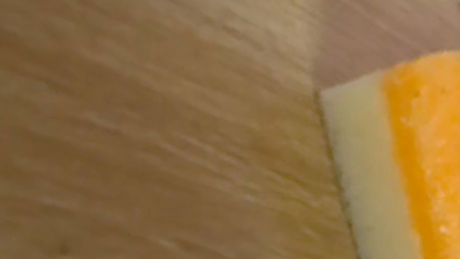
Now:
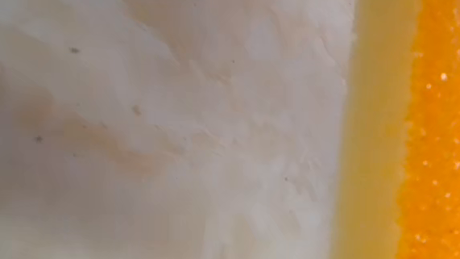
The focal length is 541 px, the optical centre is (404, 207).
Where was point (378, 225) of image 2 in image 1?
moved
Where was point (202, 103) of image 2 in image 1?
out of view
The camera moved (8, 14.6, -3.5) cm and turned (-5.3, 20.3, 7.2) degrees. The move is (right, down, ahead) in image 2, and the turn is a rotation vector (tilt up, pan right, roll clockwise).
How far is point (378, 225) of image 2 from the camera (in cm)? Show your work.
Match in image 1: it moved, so can't triangulate
Estimated depth ≈ 9.1 cm
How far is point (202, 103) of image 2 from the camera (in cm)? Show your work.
Match in image 1: out of view, so can't triangulate
Estimated depth ≈ 21.9 cm
